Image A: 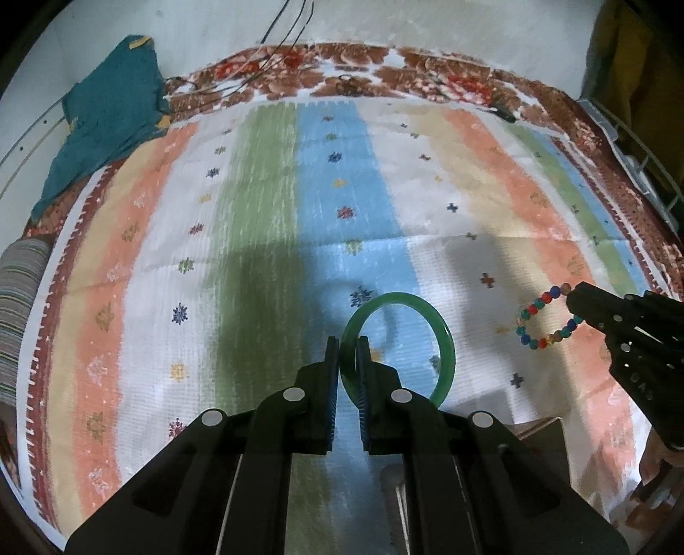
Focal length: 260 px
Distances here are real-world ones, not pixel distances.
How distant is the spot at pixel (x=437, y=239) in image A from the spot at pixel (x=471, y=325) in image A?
roughly 10.6 cm
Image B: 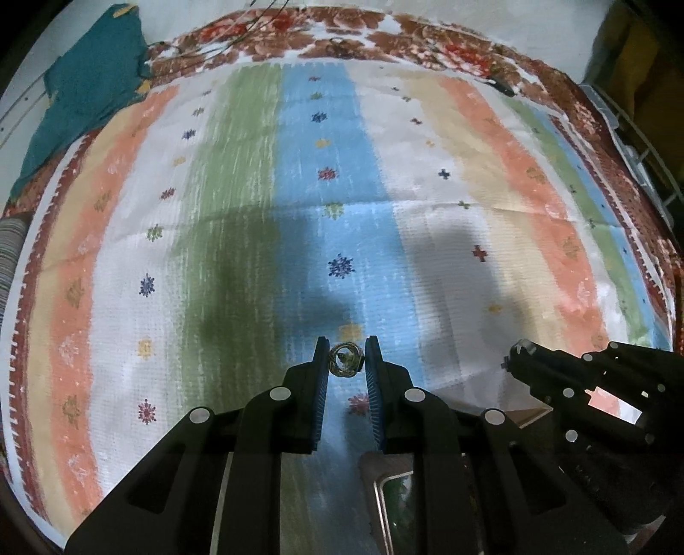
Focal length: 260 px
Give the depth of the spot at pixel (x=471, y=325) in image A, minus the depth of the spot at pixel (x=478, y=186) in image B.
-4.5 cm
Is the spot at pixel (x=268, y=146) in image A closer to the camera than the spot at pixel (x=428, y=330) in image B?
no
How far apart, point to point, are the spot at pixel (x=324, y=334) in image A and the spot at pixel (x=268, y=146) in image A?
roughly 32.0 cm
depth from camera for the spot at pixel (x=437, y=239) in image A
roughly 28.9 cm
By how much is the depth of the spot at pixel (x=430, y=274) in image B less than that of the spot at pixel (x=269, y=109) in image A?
20.7 cm
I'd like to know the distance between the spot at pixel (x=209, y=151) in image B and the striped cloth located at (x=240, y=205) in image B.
roughly 11.2 cm
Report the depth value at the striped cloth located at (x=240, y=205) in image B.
roughly 24.4 cm
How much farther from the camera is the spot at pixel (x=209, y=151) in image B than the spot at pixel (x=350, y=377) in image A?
15.7 cm
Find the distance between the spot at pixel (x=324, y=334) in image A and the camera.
roughly 23.5 cm
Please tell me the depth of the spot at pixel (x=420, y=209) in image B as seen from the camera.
roughly 25.9 cm
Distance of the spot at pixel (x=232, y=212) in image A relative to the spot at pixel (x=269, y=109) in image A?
roughly 30.1 cm
